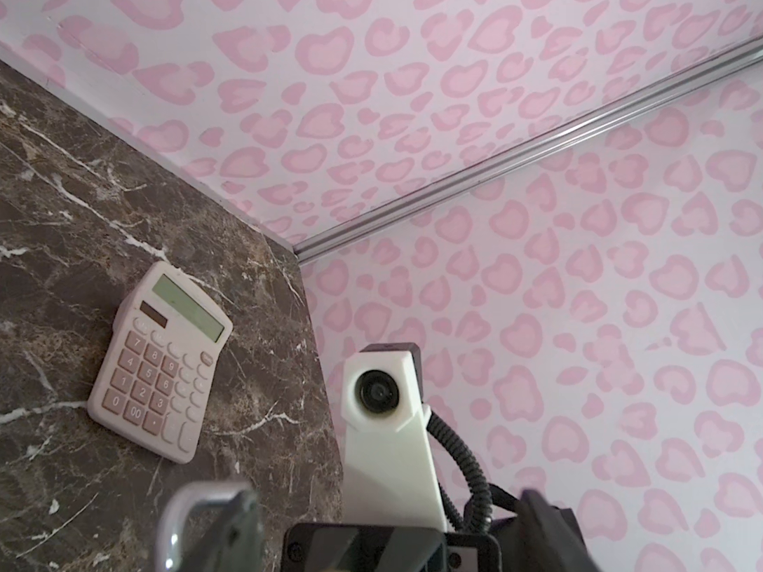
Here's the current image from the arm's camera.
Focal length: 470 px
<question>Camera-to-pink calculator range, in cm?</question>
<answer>About 46 cm.</answer>
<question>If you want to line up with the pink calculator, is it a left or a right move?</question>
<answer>Left.</answer>
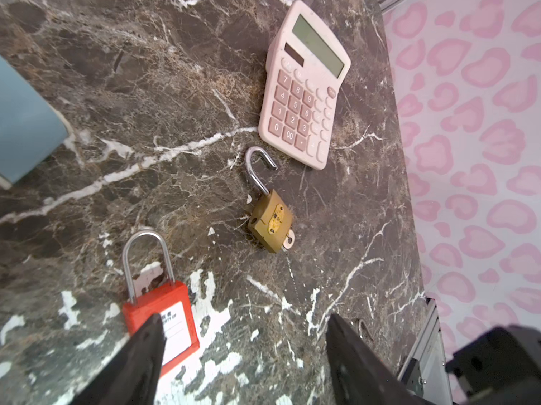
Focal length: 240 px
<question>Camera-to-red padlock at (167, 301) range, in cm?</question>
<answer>About 16 cm.</answer>
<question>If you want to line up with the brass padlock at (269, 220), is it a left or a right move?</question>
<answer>Right.</answer>
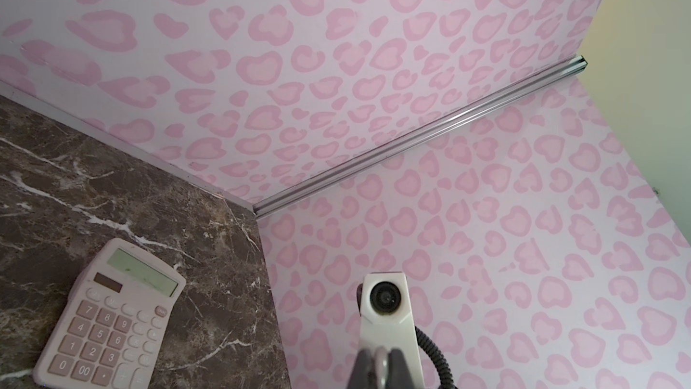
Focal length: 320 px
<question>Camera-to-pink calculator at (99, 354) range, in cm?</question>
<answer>About 34 cm.</answer>
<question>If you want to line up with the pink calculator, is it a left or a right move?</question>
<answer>Left.</answer>
